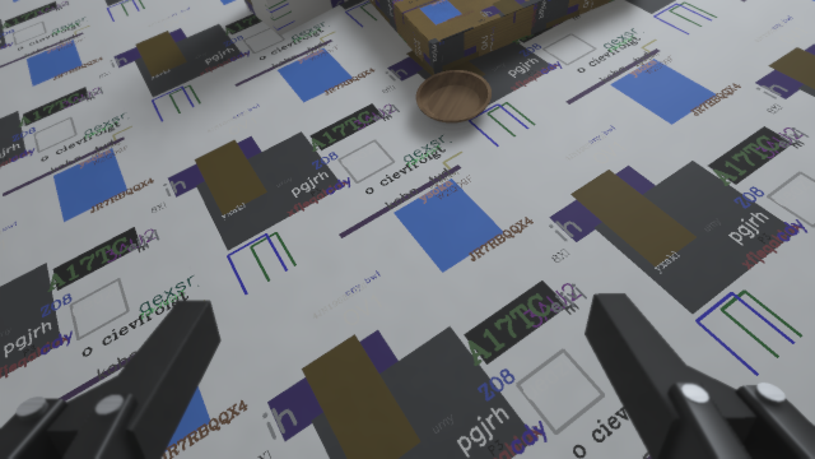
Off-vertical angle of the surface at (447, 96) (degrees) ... 90°
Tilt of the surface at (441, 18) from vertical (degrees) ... 90°
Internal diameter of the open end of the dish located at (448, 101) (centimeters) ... 5 cm
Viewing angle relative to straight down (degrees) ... 34°
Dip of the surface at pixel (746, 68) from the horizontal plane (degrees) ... 0°
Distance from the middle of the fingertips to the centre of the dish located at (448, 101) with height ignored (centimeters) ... 21 cm
